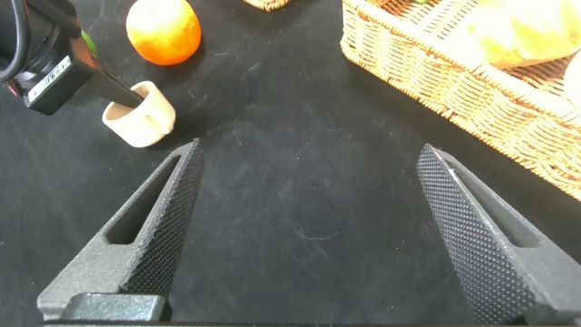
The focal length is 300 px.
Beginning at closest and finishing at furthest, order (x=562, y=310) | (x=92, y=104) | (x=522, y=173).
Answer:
(x=562, y=310) < (x=522, y=173) < (x=92, y=104)

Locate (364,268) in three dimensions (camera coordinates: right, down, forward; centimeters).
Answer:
(5.6, 7.9, 22.3)

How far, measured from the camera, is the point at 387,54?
0.248 metres

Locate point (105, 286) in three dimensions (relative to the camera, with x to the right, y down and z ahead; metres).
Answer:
(-0.043, 0.029, 0.068)

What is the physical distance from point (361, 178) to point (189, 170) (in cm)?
16.7

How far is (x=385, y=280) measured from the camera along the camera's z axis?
0.217 metres

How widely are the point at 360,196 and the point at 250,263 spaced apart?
105 mm

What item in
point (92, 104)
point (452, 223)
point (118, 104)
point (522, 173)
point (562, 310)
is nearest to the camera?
point (562, 310)

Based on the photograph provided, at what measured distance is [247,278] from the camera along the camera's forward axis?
9.31 inches

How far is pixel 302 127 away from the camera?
0.895 feet

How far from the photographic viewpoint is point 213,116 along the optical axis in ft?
0.974

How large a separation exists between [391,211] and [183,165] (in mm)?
177

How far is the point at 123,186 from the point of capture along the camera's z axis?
0.289m

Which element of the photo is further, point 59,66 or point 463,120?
point 463,120

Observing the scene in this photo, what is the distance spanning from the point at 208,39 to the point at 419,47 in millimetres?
231

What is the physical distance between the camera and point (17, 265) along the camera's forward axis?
0.281 m

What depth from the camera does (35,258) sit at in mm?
280

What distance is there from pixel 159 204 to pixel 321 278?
0.167 meters

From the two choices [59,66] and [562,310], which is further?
[59,66]

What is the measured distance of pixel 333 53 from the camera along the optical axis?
0.296 m

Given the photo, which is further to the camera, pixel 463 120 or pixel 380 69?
pixel 380 69

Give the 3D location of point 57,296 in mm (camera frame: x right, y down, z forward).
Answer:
(-53, 30, 66)

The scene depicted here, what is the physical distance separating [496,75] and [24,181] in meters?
0.444
